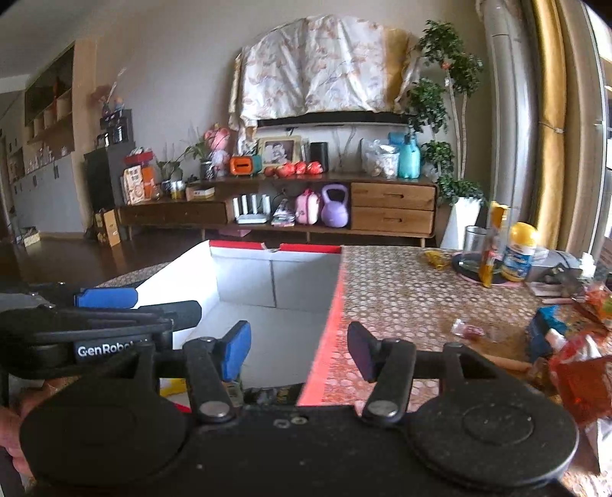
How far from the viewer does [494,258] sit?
1.431 feet

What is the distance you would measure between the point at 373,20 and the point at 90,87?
9.075 ft

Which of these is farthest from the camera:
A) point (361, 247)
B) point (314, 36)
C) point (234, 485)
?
point (314, 36)

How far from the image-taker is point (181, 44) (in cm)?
168.4

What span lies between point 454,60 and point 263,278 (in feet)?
5.65

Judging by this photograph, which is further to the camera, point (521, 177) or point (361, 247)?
point (521, 177)

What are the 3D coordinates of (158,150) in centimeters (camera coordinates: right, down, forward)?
(-125.5, -97.2, 215.7)

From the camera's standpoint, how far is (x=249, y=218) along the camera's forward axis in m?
1.95

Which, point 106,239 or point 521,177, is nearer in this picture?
point 521,177

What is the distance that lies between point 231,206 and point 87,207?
186.2cm

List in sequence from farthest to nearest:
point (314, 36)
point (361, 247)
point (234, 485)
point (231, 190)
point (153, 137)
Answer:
point (153, 137) → point (231, 190) → point (314, 36) → point (361, 247) → point (234, 485)

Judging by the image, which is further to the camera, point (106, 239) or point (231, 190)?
point (106, 239)

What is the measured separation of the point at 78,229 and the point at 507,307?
350.6 cm

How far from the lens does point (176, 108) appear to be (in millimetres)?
1953

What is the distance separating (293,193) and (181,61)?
1.50 m

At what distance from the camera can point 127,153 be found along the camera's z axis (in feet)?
6.93

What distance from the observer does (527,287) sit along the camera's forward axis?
0.43 m

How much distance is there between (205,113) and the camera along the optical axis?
1.92m

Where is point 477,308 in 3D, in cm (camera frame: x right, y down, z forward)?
(28.4, 7.7, 39.1)

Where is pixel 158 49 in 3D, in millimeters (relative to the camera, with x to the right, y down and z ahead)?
(-1239, -1832, 1729)

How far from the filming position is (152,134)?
2.11 m

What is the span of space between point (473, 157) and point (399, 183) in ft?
1.84

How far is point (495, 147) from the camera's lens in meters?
1.30
